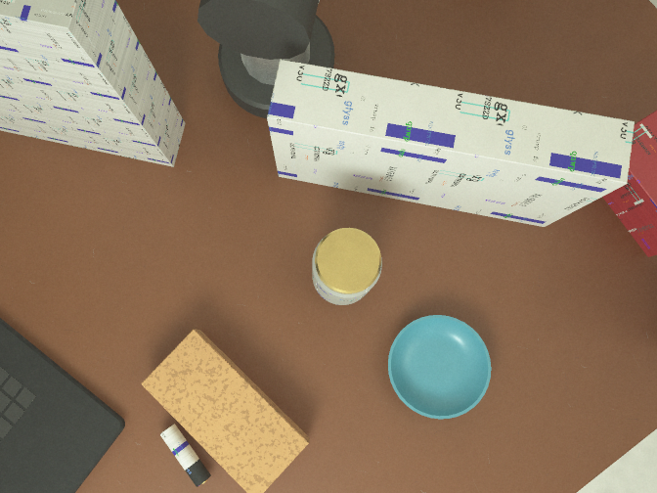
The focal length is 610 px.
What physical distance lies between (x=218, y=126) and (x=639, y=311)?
0.50 metres

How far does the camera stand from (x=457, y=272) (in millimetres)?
668

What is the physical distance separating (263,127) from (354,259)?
228mm

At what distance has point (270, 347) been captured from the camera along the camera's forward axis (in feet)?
2.13

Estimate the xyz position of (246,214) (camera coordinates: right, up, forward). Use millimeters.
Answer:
(-91, 35, 673)

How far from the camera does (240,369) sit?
2.116 ft

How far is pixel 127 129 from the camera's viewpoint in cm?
57.2

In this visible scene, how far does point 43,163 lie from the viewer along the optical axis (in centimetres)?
67.6

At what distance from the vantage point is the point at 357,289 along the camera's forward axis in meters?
0.54

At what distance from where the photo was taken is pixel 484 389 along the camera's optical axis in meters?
0.63

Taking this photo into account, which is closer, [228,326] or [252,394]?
[252,394]

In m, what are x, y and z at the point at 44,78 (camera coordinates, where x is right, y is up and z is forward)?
(-0.230, 0.136, 0.480)

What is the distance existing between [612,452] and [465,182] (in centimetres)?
32.0

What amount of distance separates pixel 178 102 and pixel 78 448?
1.287 ft

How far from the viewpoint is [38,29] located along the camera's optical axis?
391 mm
